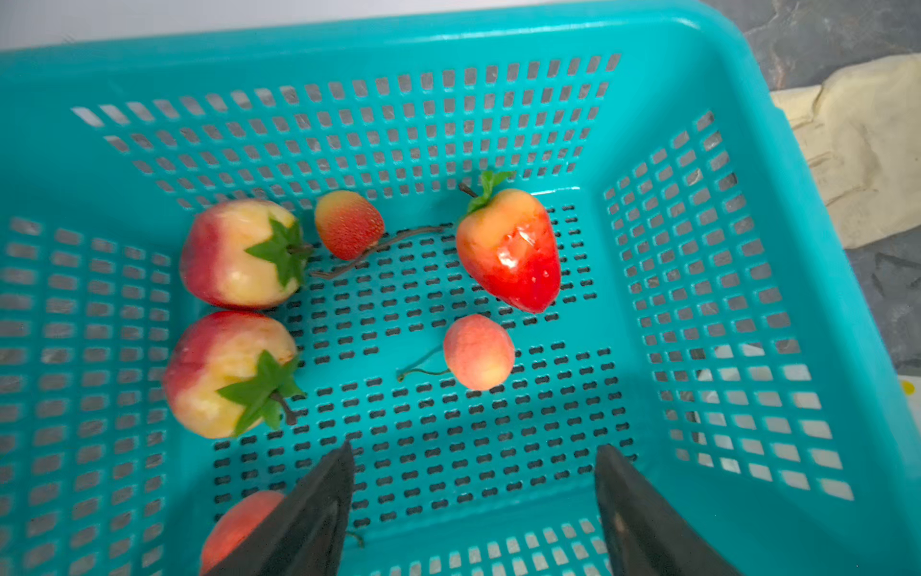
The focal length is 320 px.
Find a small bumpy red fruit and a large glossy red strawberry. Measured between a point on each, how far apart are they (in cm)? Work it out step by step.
Small bumpy red fruit: pixel (347, 219), depth ≈ 19.3 cm
Large glossy red strawberry: pixel (506, 241), depth ≈ 18.0 cm
Offset across the image ≈ 9.5 cm
Depth offset = 19.3 - 18.0 = 1.3 cm
Total distance = √(offset across the image² + depth offset²) = √(9.5² + 1.3²) = 9.6 cm
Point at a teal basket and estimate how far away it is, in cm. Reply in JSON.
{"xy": [702, 354], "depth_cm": 18.0}
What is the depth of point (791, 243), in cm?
13.2
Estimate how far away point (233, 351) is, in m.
0.158
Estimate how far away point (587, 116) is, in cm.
19.1
